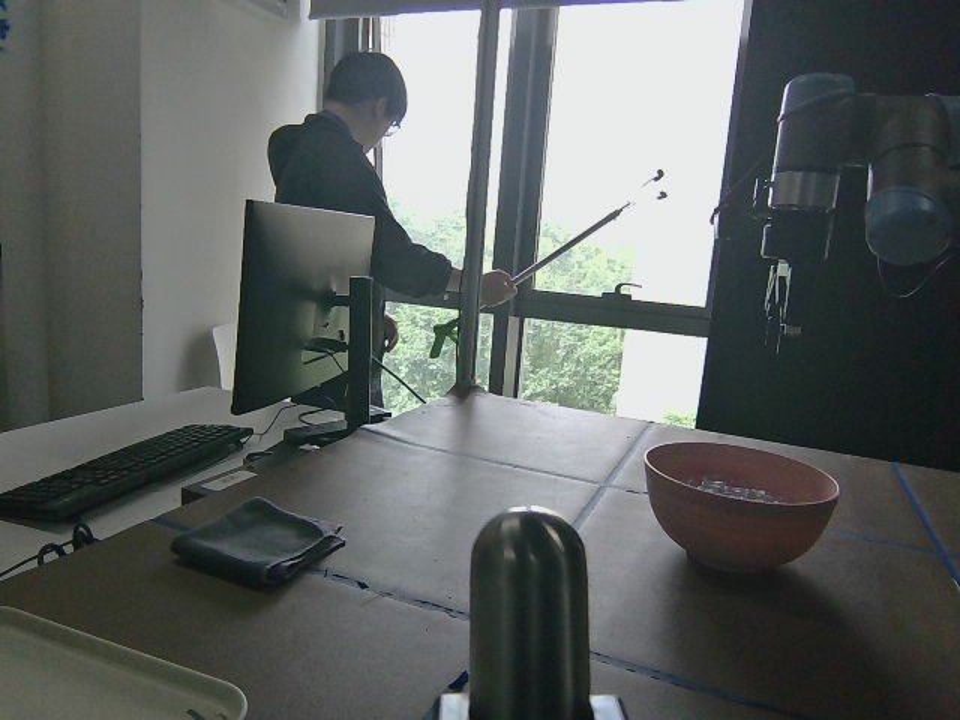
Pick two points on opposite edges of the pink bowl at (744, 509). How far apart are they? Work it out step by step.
Physical span: about 16.8 cm
Edge pixels: (653, 507), (833, 507)
Span in the image = 833 - 653 = 180 px
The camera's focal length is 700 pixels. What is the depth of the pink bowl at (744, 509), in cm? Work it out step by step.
Distance from the camera = focal length * physical span / span in the image = 700 * 16.8 / 180 = 65.3 cm
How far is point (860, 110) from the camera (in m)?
0.79
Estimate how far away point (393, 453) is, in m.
1.01
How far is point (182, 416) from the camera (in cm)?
144.4
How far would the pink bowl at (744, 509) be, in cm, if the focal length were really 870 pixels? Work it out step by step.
Distance from the camera = focal length * physical span / span in the image = 870 * 16.8 / 180 = 81.2 cm
